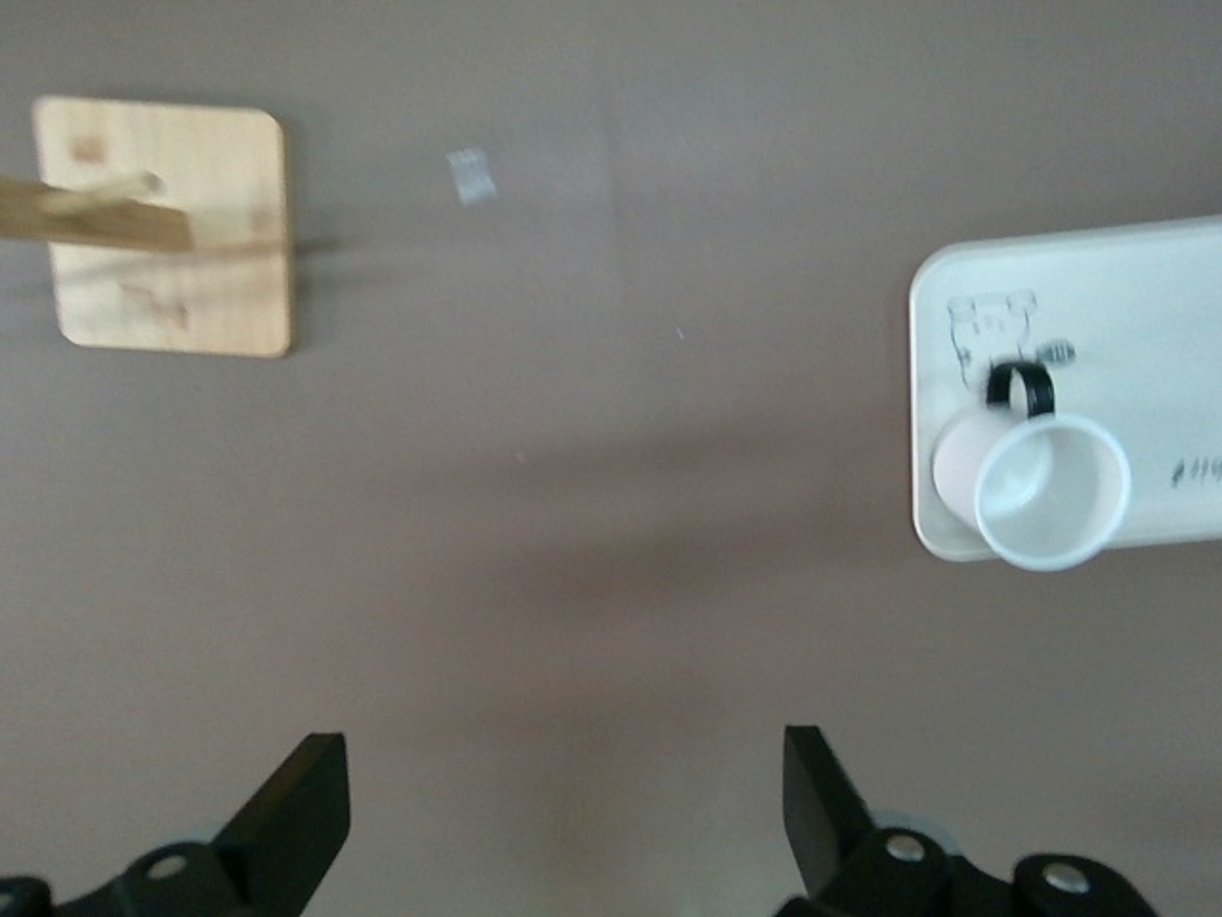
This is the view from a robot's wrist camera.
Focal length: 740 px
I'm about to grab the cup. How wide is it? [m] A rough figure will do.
roughly 0.12 m

